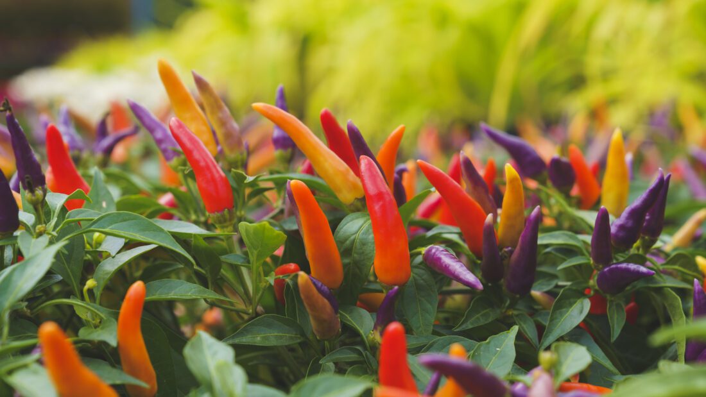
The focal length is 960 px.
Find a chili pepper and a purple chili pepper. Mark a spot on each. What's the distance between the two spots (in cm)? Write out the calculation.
Chili pepper: at (386, 226), depth ≈ 36.0 cm
Purple chili pepper: at (524, 257), depth ≈ 36.8 cm
Gap across the image ≈ 5.5 cm
Depth gap = 36.8 - 36.0 = 0.8 cm
Straight-line distance = √(gap across the image² + depth gap²) = √(5.5² + 0.8²) = 5.6 cm
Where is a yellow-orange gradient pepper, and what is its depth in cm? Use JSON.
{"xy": [316, 154], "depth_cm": 39.4}
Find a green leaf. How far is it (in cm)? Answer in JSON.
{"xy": [354, 254], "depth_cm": 37.4}
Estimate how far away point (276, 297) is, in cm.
39.2
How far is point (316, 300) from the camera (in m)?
0.35
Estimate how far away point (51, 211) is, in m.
0.38
